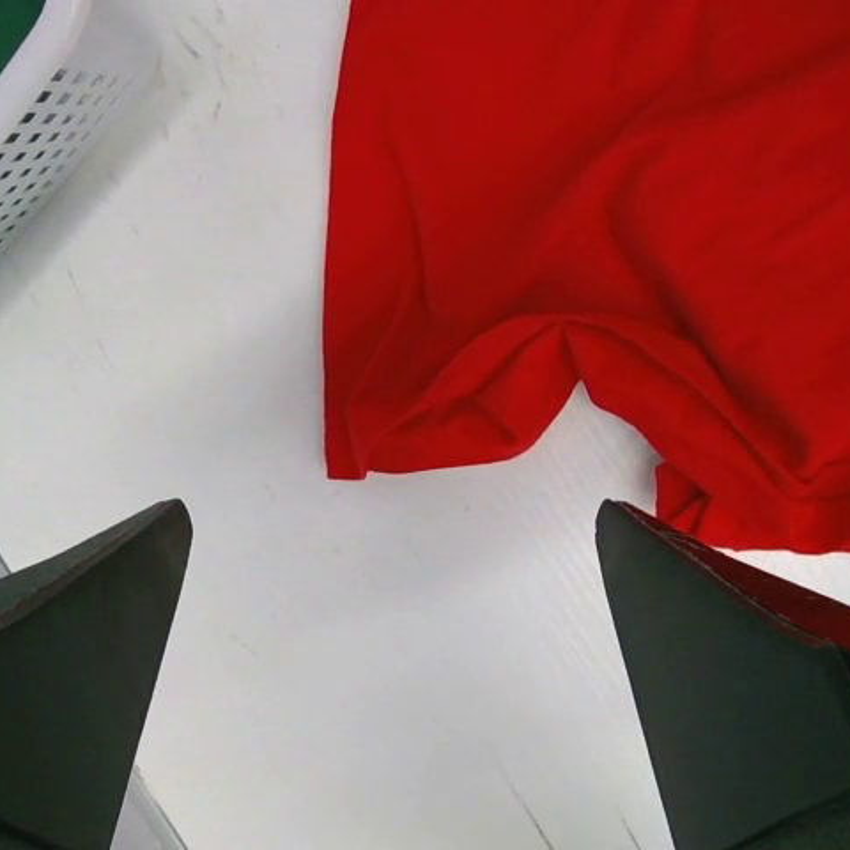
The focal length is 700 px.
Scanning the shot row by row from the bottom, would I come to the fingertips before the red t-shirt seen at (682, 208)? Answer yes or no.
Yes.

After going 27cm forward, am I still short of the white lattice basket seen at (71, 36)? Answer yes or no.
no

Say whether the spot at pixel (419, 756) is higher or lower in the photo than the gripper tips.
In the photo, the spot at pixel (419, 756) appears lower than the gripper tips.

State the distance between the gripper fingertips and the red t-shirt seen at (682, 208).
18.2cm, roughly.

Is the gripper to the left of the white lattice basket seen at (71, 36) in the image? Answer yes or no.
no

